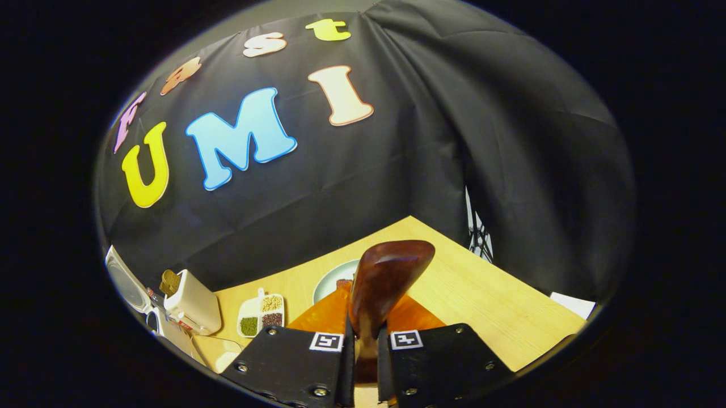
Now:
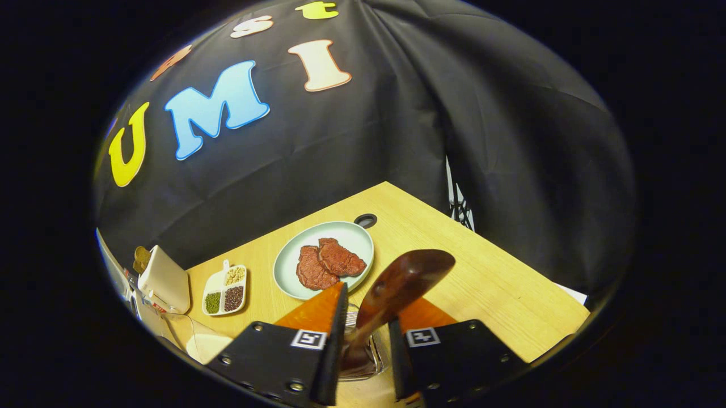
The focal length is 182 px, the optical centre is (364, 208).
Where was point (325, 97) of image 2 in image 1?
[350, 130]
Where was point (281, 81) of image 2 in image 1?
[305, 113]
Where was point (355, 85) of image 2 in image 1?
[377, 118]
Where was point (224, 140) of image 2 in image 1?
[253, 173]
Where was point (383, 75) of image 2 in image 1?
[403, 105]
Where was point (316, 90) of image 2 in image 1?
[341, 124]
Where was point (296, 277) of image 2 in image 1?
hidden
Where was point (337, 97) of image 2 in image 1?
[360, 131]
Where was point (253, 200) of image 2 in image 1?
[284, 232]
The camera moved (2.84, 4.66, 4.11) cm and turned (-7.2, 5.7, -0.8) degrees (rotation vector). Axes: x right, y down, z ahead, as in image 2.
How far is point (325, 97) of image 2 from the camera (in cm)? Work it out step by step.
Same point in image 1: (350, 130)
Lens distortion: too large to triangulate
Depth ≈ 47.8 cm
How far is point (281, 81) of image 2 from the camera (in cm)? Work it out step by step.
Same point in image 1: (305, 113)
Lens distortion: too large to triangulate
Depth ≈ 39.6 cm
